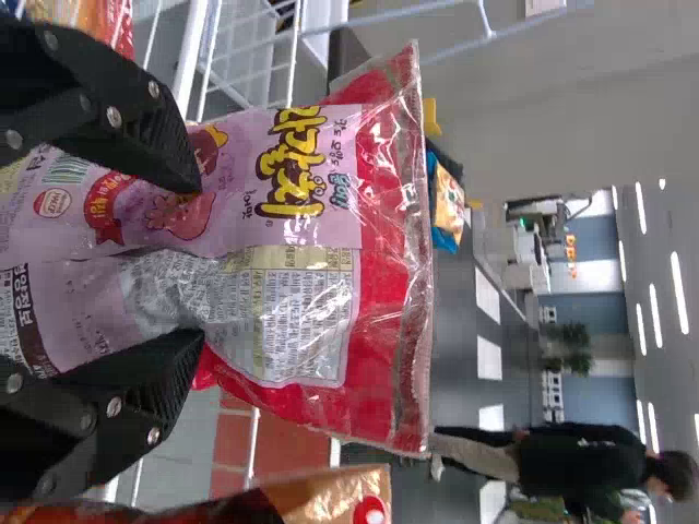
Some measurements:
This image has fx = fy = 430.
What distance separates the surface at [69, 350] from the camera? Say it as you would aloud.
=> sixteen centimetres
Can you tell if the pink bag at [300, 187] is more than 9 centimetres away from the camera? (Y/N)
=> Y
The surface at [497, 163] is how far from the camera? Say it as you would aloud.
=> one hundred sixty-five centimetres
Determine whether the surface at [573, 97] is positioned farther from the camera than the surface at [579, 444]. (Y/N)
=> N
Please tell me the depth of the surface at [393, 213] as seen from the camera. Say it as you would aloud.
=> sixteen centimetres
Camera distance of the surface at [316, 302]? Say it as you would aloud.
=> fifteen centimetres
How far does the camera sit from the surface at [569, 188]? Say it as you would aloud.
=> one hundred seventy-five centimetres
